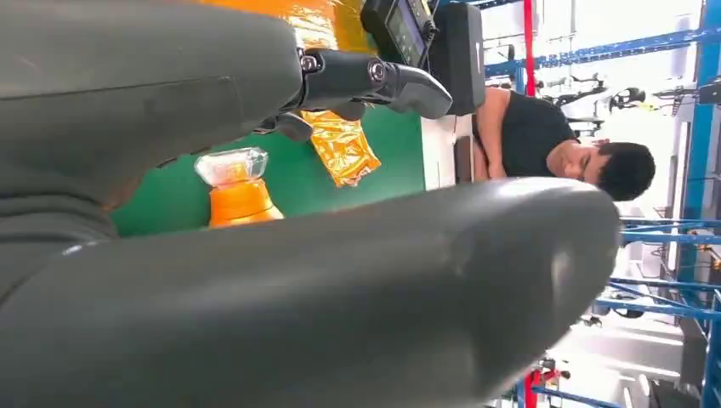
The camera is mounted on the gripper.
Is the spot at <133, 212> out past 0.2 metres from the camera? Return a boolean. true
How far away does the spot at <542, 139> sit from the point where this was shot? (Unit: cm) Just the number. 134.7
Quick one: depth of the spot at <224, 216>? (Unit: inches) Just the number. 11.9
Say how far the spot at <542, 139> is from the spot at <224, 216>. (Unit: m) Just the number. 1.326
